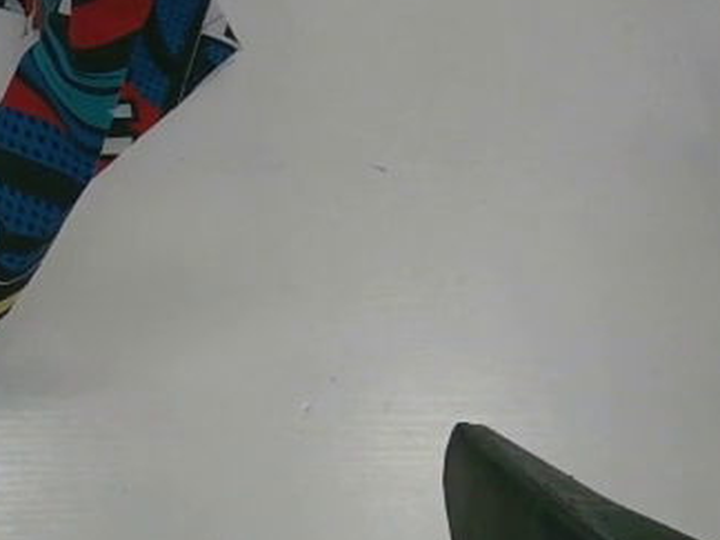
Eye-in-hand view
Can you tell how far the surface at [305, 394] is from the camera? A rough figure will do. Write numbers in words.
three hundred seventy-nine millimetres
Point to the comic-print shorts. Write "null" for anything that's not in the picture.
[85, 10]
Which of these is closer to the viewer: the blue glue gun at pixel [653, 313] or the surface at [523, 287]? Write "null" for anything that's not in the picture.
null
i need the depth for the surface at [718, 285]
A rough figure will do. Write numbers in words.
five hundred nine millimetres
